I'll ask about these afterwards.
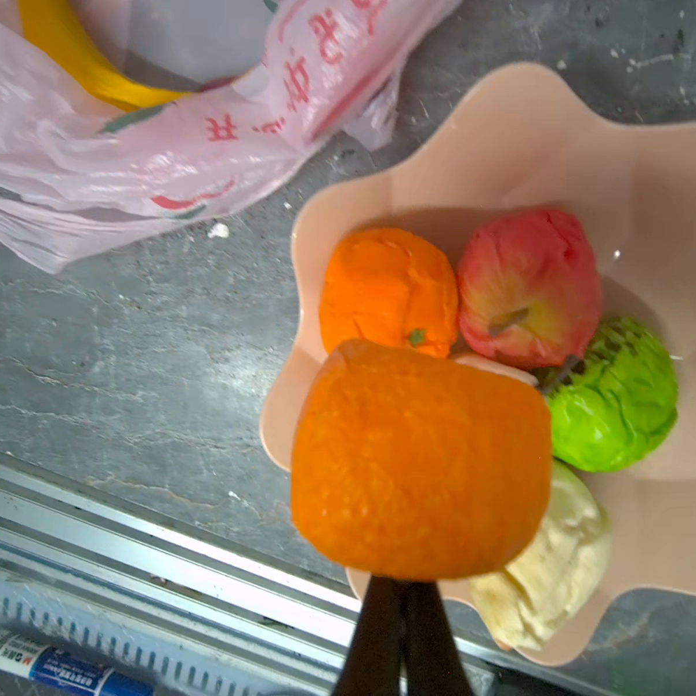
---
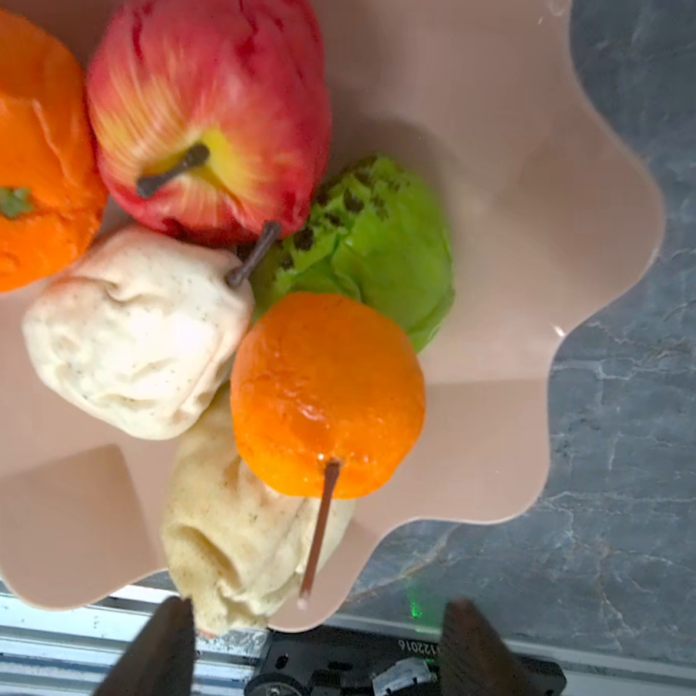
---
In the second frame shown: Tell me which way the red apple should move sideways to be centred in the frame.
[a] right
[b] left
a
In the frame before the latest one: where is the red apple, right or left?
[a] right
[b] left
a
